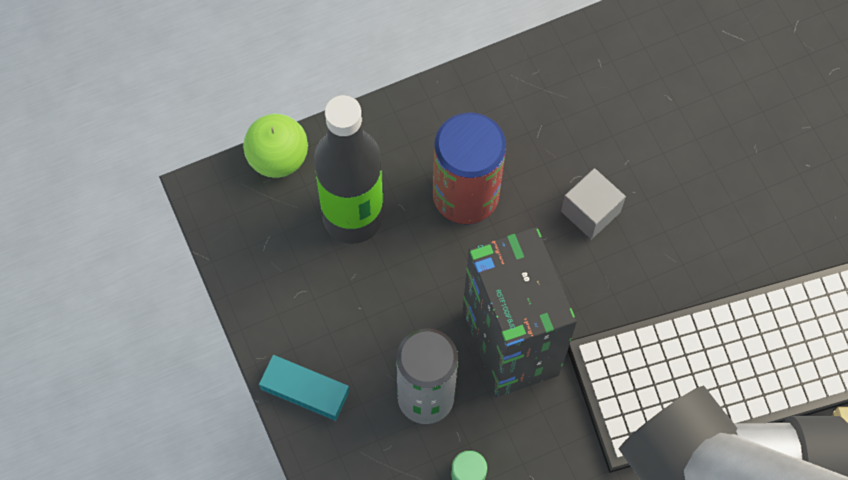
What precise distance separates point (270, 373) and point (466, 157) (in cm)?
27.3

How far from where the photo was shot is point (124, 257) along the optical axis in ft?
6.870

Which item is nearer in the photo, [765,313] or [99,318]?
[765,313]

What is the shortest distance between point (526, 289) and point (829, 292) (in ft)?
1.117

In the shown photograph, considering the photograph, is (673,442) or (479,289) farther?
(479,289)

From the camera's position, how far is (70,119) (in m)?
2.172

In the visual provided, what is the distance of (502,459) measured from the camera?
1.381 metres

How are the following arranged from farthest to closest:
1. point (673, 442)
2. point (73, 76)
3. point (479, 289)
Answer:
point (73, 76), point (479, 289), point (673, 442)

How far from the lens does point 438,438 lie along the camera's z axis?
138.8 cm

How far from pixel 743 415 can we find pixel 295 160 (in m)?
0.491

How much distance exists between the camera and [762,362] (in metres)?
1.400

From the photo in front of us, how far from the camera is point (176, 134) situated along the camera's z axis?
2.165 metres

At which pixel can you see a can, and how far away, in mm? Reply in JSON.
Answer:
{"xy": [468, 167], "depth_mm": 1356}

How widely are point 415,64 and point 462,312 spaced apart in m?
0.846

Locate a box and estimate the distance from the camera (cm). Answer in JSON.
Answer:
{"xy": [517, 311], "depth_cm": 126.1}

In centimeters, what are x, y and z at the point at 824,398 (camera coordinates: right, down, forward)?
(37.5, 14.8, 139.1)

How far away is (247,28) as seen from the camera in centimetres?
223.0

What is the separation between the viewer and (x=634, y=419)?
137.9cm

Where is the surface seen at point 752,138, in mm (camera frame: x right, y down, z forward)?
(333, -103, 1504)
